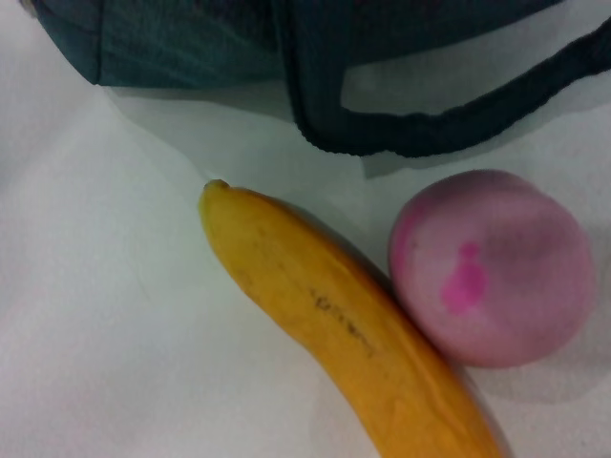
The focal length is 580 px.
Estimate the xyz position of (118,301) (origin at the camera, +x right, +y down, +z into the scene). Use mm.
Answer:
(-76, 28, 229)

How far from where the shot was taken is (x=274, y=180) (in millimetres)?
236

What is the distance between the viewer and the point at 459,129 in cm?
20.2

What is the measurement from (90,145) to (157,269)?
6.5 cm

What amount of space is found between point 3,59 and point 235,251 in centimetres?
15.6

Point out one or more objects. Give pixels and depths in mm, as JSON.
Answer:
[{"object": "bag handle", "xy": [431, 134], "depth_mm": 200}]

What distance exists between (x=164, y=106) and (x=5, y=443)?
0.147 meters

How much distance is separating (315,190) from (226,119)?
0.167ft

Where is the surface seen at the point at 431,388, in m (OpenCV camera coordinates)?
(0.036, 0.048, 0.175)

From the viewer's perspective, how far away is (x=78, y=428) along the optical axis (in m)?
0.217

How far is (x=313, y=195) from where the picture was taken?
0.759ft

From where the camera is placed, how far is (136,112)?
0.252 metres

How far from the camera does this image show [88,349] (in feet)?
0.740

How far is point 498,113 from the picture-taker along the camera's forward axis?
202 mm

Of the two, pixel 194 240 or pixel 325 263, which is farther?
pixel 194 240

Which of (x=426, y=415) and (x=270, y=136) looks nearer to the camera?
(x=426, y=415)

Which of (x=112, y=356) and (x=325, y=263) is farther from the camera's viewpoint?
(x=112, y=356)

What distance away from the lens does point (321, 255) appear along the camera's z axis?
19.1 cm
